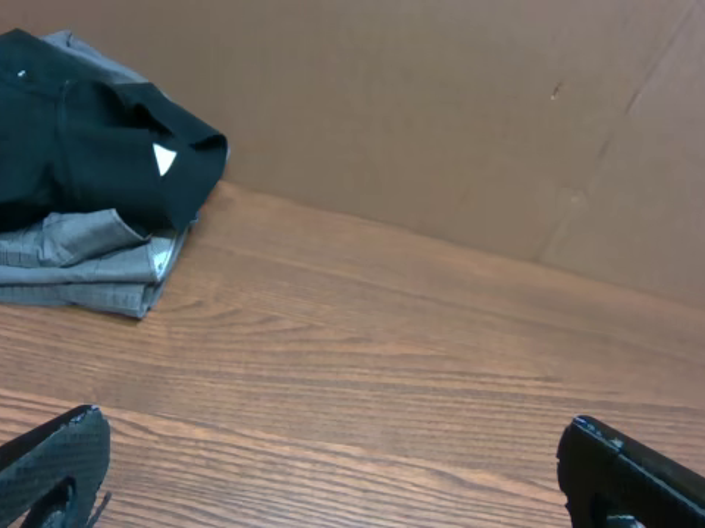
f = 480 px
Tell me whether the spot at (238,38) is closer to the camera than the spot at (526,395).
Nope
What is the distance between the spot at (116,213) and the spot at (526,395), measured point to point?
36.0 cm
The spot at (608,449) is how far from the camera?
8.1 cm
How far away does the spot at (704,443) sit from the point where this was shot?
43.3 cm
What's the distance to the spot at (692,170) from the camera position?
62.4 cm
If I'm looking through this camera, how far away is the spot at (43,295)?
32.3 cm
